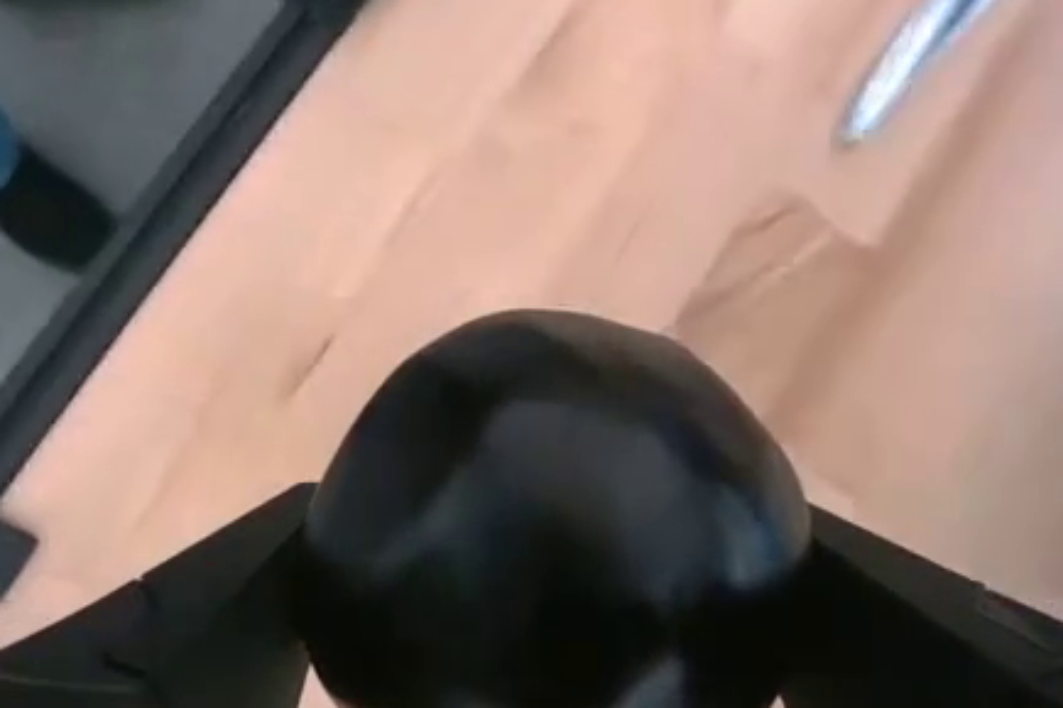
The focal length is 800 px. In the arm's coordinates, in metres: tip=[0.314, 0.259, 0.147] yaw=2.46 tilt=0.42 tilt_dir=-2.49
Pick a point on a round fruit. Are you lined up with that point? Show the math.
Round fruit: at (549, 554)
Spot straight below the gripper: (550, 515)
Error right in the picture ≈ -0.007 m
Error up in the picture ≈ 0.001 m
Picture right, in the arm's axes = (cos(yaw), sin(yaw)) = (cos(2.46), sin(2.46)) = (-0.777, 0.630)
Picture up, in the arm's axes = (-sin(yaw), cos(yaw)) = (-0.630, -0.777)
Move = error right × picture right + error up × picture up = -0.007 × (-0.777, 0.630) + 0.001 × (-0.630, -0.777) = (0.005, -0.005) m
New position = tip + move = (0.314, 0.259) + (0.005, -0.005) = (0.319, 0.254) m
Distance to move = √(0.005² + (-0.005)²) = 0.007 m
Lined up (within 0.02 m)? 0.007 < 0.02, so yes
